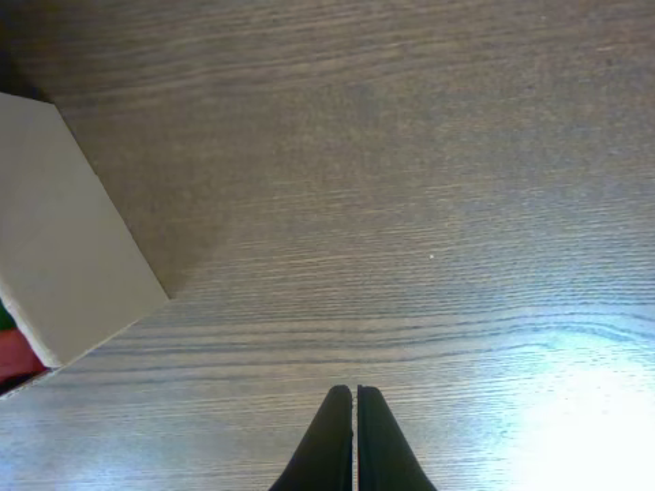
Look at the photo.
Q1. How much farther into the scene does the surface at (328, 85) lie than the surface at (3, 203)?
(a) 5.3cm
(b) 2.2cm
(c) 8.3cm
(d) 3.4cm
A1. (a)

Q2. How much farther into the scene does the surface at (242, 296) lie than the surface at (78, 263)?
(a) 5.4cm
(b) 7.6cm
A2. (a)

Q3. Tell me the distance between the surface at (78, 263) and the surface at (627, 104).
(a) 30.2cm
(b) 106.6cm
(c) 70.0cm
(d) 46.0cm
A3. (a)

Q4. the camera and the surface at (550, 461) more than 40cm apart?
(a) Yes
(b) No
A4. (b)

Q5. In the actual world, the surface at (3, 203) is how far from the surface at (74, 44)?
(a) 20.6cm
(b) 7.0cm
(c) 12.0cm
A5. (c)

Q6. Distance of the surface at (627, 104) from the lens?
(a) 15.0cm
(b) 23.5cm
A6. (b)

